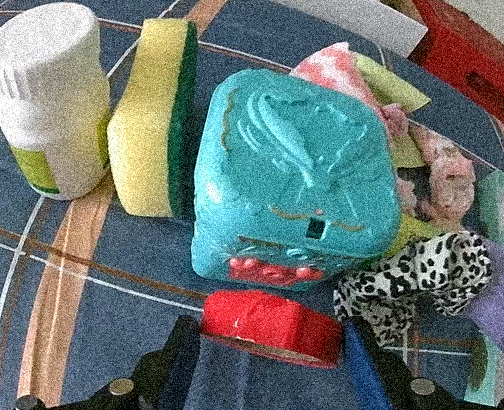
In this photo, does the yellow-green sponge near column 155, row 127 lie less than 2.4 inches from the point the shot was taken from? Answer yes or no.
no
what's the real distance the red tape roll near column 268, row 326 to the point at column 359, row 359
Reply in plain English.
The distance from the red tape roll near column 268, row 326 to the point at column 359, row 359 is 1.2 inches.
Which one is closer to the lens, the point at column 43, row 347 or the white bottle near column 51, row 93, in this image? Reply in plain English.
Looking at the point at column 43, row 347 and the white bottle near column 51, row 93, the camera sits closer to the white bottle near column 51, row 93.
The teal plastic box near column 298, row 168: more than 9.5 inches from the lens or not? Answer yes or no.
no
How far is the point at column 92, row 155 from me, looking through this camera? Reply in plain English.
From the viewpoint of this photo, the point at column 92, row 155 is 6.2 inches away.
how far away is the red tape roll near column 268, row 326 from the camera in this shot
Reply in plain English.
The distance between the lens and the red tape roll near column 268, row 326 is 4.0 inches.
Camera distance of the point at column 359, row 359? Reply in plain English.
The depth of the point at column 359, row 359 is 3.6 inches.
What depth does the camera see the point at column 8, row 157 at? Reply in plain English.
The point at column 8, row 157 appears at a camera distance of 6.8 inches.
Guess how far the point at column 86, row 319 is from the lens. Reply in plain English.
The point at column 86, row 319 lies at roughly 5.7 inches from the camera.
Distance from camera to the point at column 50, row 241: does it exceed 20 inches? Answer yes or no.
no
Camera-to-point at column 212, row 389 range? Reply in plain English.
From the lens, the point at column 212, row 389 is about 5.6 inches away.
